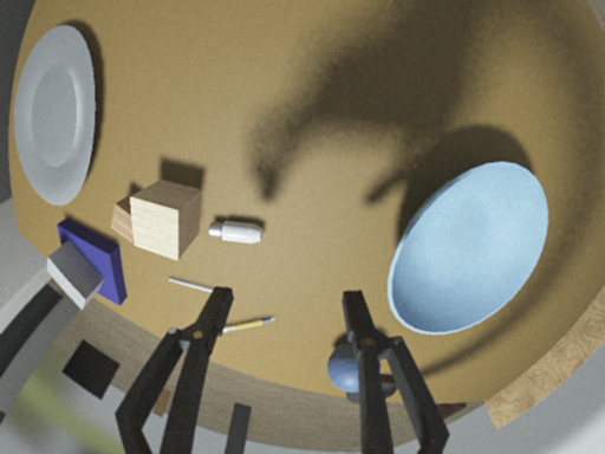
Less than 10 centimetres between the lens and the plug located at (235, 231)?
Nope
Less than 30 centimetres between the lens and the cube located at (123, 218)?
Yep
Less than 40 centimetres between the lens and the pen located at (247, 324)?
Yep
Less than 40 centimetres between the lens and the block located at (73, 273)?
Yep
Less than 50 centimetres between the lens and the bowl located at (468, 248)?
Yep
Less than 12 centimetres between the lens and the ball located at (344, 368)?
Nope
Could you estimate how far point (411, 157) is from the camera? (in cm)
17.7
